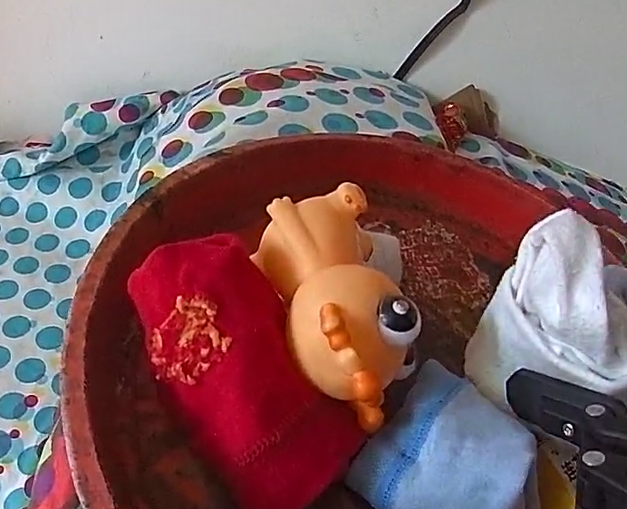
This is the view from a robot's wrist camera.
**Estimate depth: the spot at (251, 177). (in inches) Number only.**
11.9

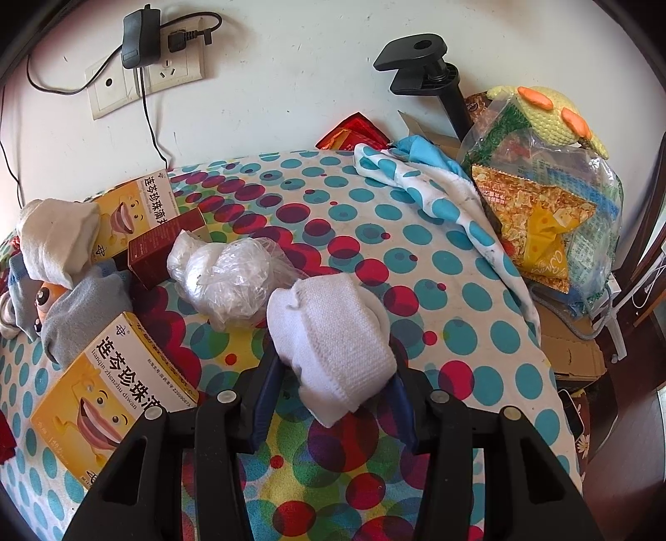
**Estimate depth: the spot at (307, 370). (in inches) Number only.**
3.5

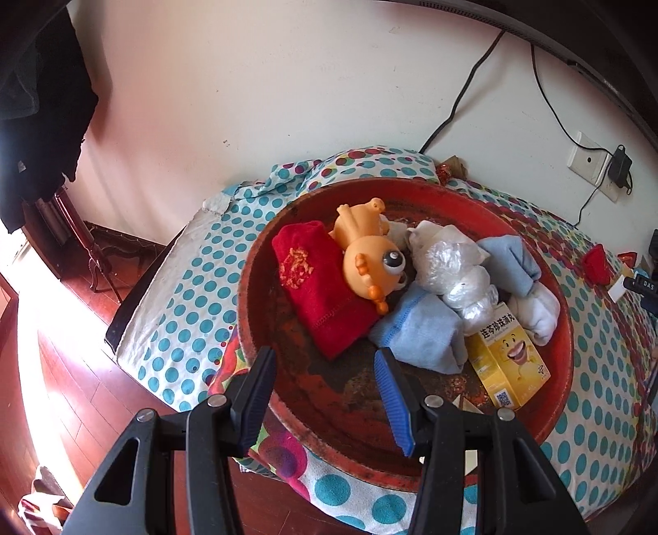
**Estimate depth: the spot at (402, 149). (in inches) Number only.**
15.4

